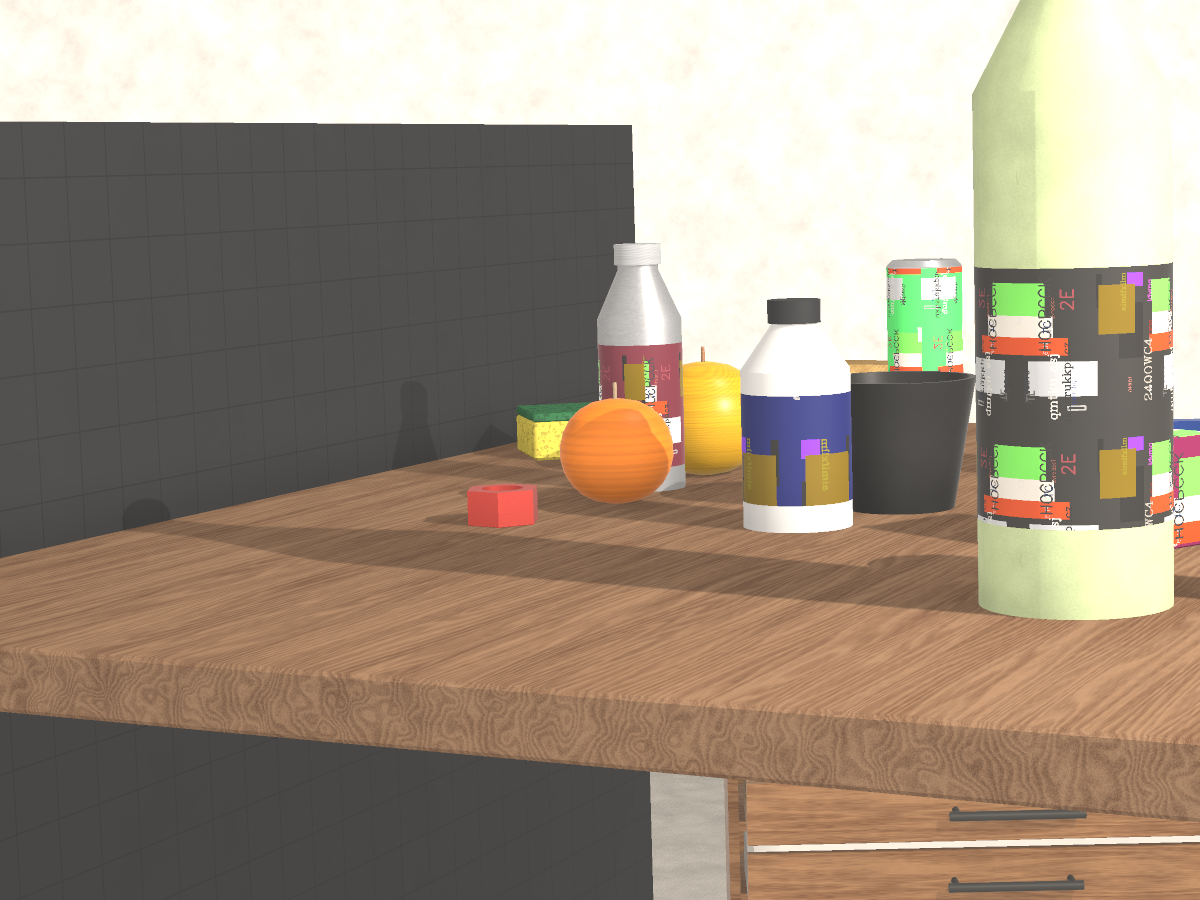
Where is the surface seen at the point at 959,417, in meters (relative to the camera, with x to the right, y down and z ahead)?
(0.208, -0.019, 1.453)

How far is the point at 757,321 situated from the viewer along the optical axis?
4.18 m

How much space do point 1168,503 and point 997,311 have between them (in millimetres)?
116

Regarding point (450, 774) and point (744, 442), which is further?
point (450, 774)

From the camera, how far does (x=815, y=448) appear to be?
54.70 inches

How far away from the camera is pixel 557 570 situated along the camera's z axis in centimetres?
128.8

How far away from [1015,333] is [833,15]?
3099mm

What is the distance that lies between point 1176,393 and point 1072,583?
3.17 m

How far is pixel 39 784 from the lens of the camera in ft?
4.67

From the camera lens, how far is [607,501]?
1528 millimetres

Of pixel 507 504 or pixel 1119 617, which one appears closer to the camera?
pixel 1119 617

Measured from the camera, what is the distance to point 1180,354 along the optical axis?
4.18m

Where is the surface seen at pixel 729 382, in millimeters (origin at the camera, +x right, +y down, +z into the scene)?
(85, -44, 1641)

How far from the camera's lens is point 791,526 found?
139.4 centimetres

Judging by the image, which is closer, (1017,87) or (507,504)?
(1017,87)

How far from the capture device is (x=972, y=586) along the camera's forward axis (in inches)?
47.35

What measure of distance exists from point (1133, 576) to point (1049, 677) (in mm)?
139
